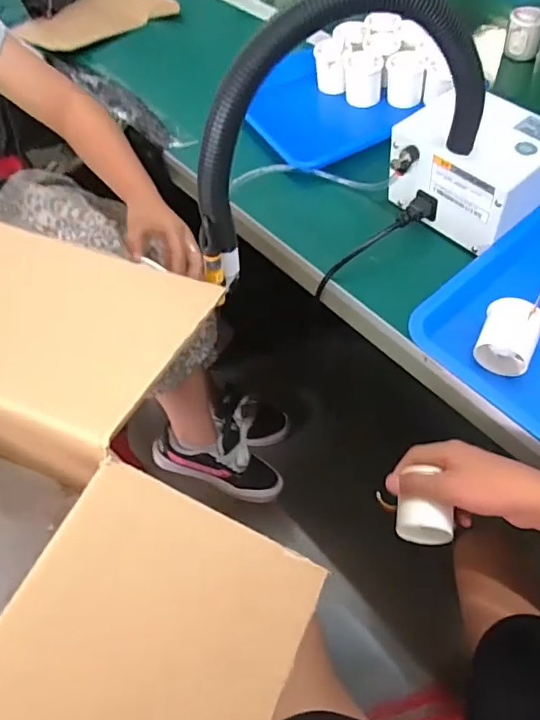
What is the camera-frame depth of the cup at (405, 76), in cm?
77.0
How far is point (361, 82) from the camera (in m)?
0.764
